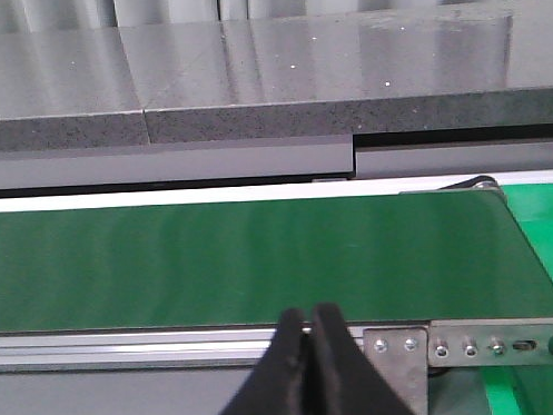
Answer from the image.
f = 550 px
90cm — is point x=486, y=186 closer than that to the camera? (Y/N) Y.
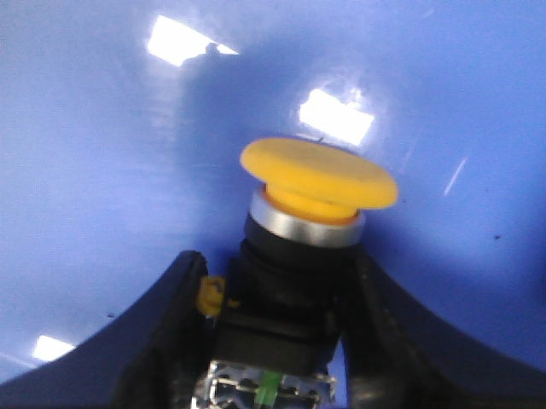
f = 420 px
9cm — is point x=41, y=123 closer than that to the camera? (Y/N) N.
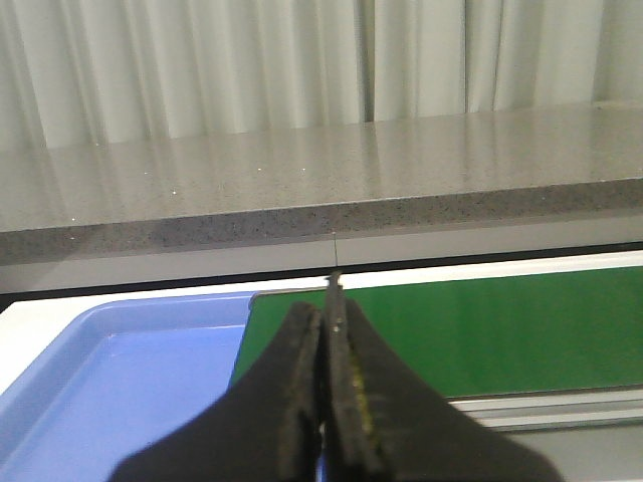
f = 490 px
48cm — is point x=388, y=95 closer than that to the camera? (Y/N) N.
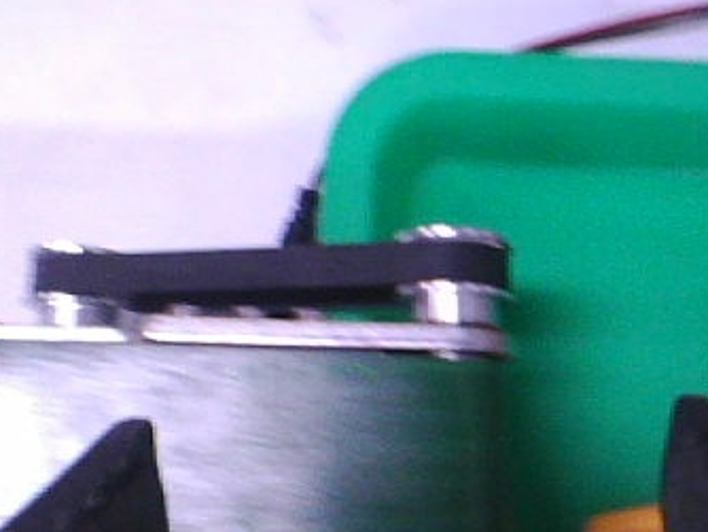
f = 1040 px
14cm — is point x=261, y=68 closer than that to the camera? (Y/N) N.
